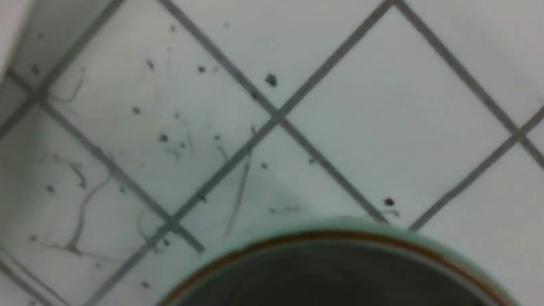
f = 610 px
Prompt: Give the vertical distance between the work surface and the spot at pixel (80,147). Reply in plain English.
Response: The spot at pixel (80,147) is 0.0 in above the work surface.

